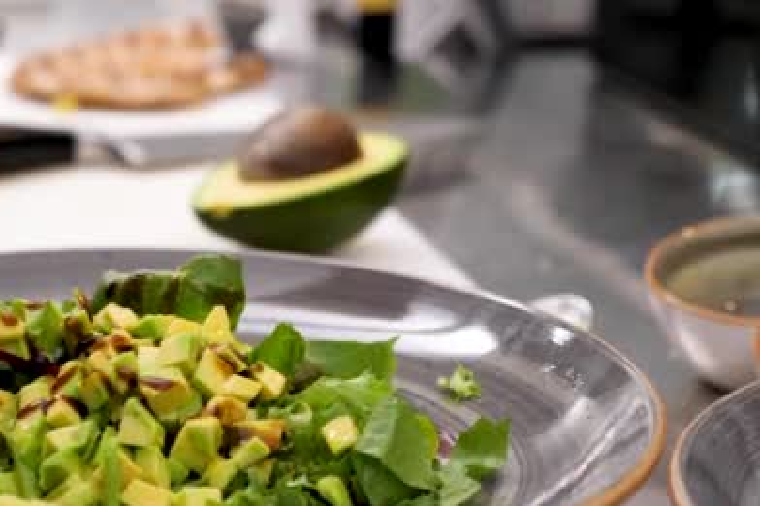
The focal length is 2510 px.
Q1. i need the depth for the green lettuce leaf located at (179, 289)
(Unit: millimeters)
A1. Maybe 774 millimeters.

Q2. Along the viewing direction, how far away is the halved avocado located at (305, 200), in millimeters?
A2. 1008 millimeters, roughly.

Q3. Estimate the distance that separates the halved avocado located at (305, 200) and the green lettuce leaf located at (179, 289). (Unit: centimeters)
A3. Around 24 centimeters, point to point.

